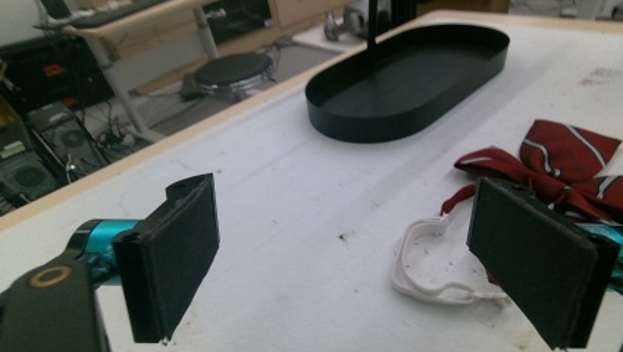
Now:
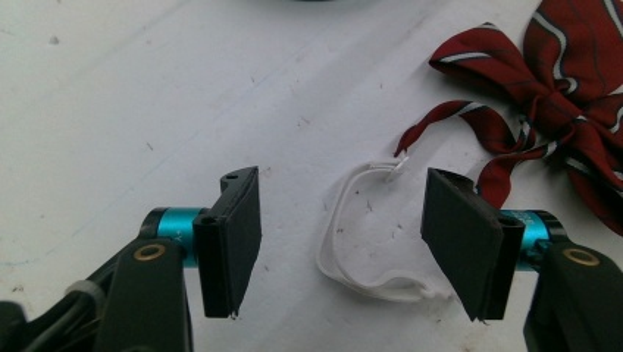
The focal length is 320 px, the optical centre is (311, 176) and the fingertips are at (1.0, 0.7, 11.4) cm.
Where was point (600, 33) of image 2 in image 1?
[571, 145]
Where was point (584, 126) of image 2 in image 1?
[570, 192]
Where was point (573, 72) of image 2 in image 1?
[558, 166]
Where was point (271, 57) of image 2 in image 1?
[350, 173]
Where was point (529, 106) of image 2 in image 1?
[527, 183]
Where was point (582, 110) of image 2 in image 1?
[568, 184]
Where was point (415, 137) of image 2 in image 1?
[452, 204]
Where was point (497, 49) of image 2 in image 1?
[500, 156]
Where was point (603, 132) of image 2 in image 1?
[590, 197]
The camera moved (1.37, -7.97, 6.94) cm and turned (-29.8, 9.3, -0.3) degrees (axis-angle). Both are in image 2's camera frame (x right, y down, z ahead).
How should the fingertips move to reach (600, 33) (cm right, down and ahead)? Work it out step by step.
Same point in image 1: (571, 145)
Lens distortion: small
With the camera's turn undone = (571, 145) rotated by (29.8, -9.3, 0.3) degrees = (535, -33)
Disparity in y = -33 - 33 = -66 px
Pixels from centre = -33 - 176 = -209 px
Depth = (focal length * move down - pixels from centre * move ahead) / disparity = (320 * (-7.97) - (-209) * 6.94) / (-66) = (-2550.4 - (-1450.46)) / (-66) = -1099.94 / (-66) = 16.7 cm
Right of the camera = (x - centre x) * depth / focal length = (600 - 311) * 16.7 / 320 = 15.1 cm
Down from the camera = (y - centre y) * depth / focal length = (33 - 176) * 16.7 / 320 = -7.5 cm
Offset = (right, down, depth) - fingertips = (15.1, -7.5, 16.7) - (1.0, 0.7, 11.4) = (14.1, -8.2, 5.3) cm
Between the fingers? no
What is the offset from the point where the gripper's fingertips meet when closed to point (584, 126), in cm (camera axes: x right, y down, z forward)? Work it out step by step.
Same point in image 1: (570, 192)
Lens distortion: small
With the camera's turn undone = (570, 192) rotated by (29.8, -9.3, 0.3) degrees = (516, 23)
Disparity in y = 23 - 126 = -103 px
Pixels from centre = 23 - 176 = -153 px
Depth = (focal length * move down - pixels from centre * move ahead) / disparity = (320 * (-7.97) - (-153) * 6.94) / (-103) = (-2550.4 - (-1061.82)) / (-103) = -1488.58 / (-103) = 14.5 cm
Right of the camera = (x - centre x) * depth / focal length = (584 - 311) * 14.5 / 320 = 12.4 cm
Down from the camera = (y - centre y) * depth / focal length = (126 - 176) * 14.5 / 320 = -2.3 cm
Offset = (right, down, depth) - fingertips = (12.4, -2.3, 14.5) - (1.0, 0.7, 11.4) = (11.4, -3.0, 3.1) cm
Between the fingers? no
